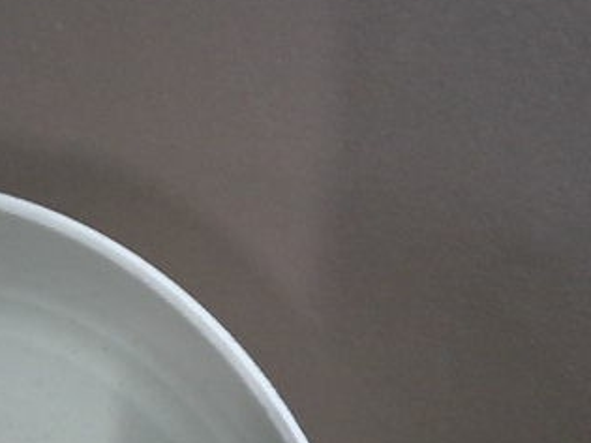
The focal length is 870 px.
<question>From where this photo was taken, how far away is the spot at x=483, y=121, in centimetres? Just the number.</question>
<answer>16.5</answer>
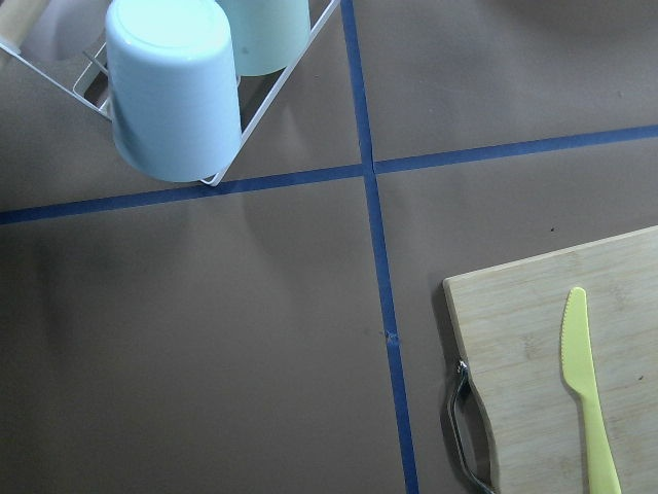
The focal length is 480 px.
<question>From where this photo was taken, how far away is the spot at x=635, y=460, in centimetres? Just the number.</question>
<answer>35.5</answer>
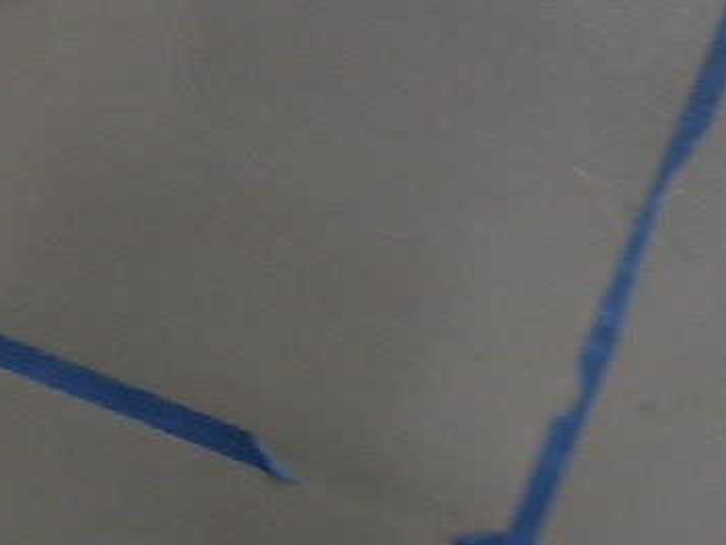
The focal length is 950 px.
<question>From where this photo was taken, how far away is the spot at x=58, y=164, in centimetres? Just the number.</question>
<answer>29.2</answer>
